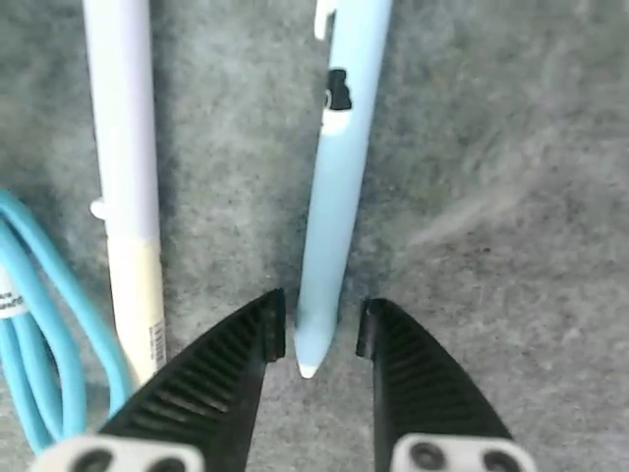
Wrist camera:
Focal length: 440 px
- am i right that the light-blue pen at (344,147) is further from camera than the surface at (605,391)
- No
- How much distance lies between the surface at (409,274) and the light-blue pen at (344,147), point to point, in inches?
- I'd say 1.7 in.
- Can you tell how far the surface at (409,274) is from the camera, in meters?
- Somewhere near 0.125 m.
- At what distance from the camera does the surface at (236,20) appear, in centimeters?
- Looks like 10.1 cm.
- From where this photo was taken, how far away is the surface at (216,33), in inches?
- About 4.0 in.
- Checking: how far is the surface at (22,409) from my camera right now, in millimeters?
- The surface at (22,409) sits about 139 mm away.
